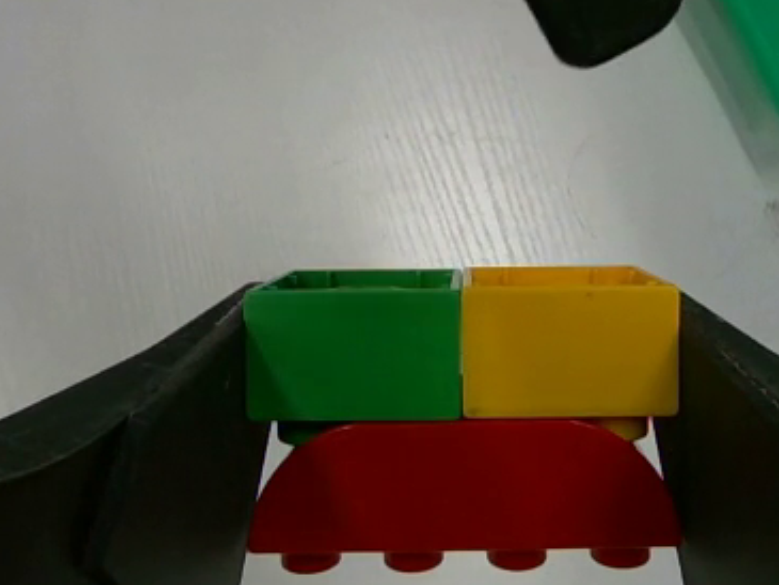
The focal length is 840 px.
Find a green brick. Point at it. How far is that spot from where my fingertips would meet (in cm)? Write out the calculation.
Where the fingertips would meet: pixel (460, 304), depth ≈ 14.9 cm
Green brick: pixel (346, 344), depth ≈ 12.2 cm
Ahead = object depth - fingertip depth = 12.2 - 14.9 = -2.7 cm
Right of the fingertips ≈ -1.6 cm
Down from the fingertips ≈ 0.2 cm
Distance = √(ahead² + right² + down²) = √((-2.7)² + (-1.6)² + 0.2²) = 3.1 cm
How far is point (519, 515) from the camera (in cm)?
12.1
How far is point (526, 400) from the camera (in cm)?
12.1
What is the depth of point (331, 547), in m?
0.122
